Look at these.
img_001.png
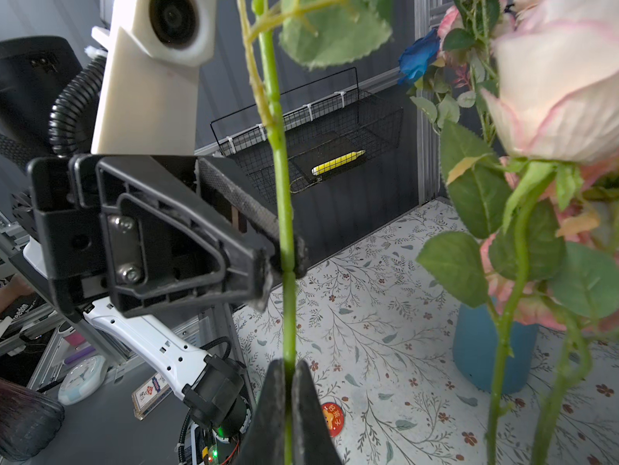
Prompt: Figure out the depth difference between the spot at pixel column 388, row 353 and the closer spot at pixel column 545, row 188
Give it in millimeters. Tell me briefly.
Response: 387 mm, approximately.

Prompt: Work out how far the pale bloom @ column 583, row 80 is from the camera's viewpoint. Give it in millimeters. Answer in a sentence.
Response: Its depth is about 98 mm.

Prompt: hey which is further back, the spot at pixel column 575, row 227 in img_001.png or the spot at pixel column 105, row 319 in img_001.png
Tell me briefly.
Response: Probably the spot at pixel column 105, row 319 in img_001.png.

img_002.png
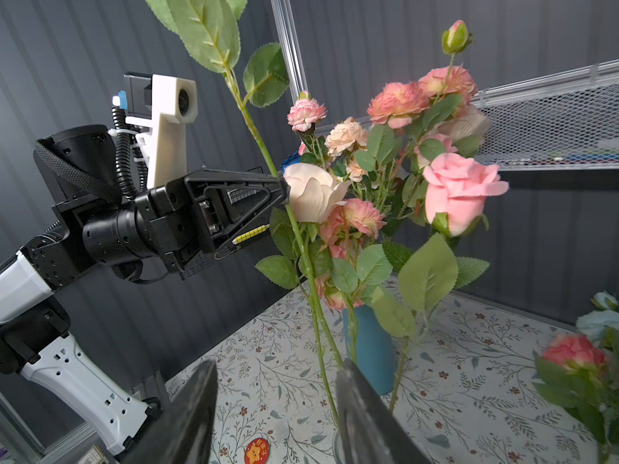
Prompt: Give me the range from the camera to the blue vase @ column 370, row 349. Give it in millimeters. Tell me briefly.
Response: 509 mm or so.

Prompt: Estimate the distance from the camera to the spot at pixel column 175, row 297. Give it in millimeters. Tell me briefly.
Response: 727 mm or so.

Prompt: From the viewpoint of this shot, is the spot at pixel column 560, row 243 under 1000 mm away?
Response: Yes

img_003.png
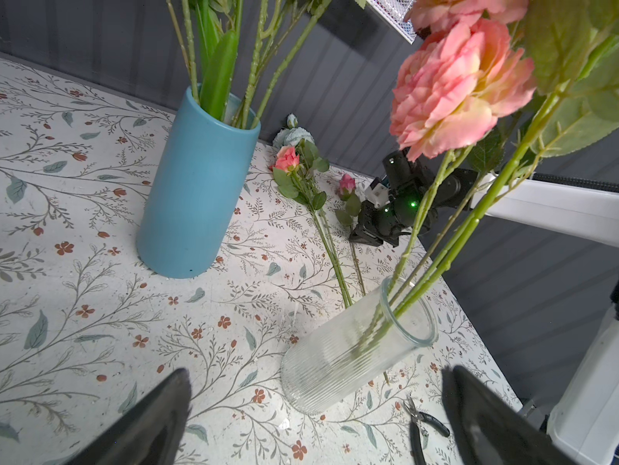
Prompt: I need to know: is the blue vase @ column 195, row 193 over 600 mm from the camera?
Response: No

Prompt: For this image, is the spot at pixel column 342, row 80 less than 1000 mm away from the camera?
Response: Yes

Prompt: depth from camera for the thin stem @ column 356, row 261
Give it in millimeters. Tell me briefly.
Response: About 580 mm from the camera.

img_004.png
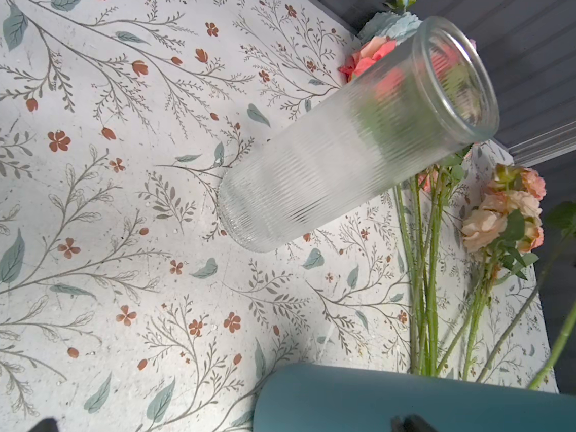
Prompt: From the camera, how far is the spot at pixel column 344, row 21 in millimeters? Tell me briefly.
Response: About 579 mm from the camera.

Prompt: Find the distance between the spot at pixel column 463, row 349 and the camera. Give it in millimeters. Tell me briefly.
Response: Looks like 512 mm.

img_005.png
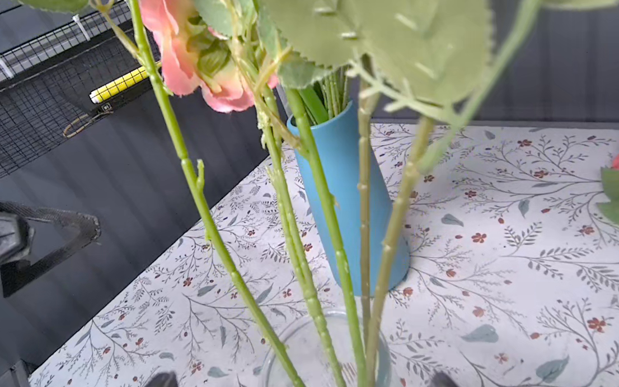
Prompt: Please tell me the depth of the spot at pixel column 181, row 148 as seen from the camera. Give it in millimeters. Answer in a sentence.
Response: It's about 168 mm away.

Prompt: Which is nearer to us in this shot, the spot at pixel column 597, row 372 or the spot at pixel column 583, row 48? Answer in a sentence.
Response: The spot at pixel column 597, row 372 is closest.

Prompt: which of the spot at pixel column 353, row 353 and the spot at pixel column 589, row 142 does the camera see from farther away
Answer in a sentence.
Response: The spot at pixel column 589, row 142 is further.

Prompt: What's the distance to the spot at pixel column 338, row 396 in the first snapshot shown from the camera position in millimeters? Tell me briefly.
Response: Approximately 473 mm.

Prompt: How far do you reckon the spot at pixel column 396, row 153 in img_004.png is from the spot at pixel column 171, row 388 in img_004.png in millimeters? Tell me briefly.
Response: 218 mm

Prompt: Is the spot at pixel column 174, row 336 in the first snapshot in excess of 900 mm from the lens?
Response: No

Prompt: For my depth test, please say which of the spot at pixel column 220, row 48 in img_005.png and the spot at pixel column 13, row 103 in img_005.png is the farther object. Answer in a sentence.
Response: It would be the spot at pixel column 13, row 103 in img_005.png.

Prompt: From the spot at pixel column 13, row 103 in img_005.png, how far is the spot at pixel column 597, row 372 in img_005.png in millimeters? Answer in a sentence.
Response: It comes to 769 mm.

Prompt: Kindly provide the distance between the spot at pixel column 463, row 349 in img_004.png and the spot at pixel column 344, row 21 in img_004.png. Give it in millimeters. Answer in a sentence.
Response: It's about 488 mm.

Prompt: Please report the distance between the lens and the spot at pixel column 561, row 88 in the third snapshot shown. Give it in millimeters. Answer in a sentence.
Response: The spot at pixel column 561, row 88 in the third snapshot shown sits about 118 mm away.

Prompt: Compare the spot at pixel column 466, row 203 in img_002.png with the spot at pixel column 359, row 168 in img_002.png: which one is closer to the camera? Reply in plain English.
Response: Looks like the spot at pixel column 466, row 203 in img_002.png.

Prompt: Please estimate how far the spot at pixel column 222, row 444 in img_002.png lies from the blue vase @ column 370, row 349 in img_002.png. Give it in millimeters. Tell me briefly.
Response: Just about 347 mm.

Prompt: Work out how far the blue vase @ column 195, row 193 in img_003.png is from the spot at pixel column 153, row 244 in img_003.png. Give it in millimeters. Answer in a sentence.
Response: That's roughly 96 mm.

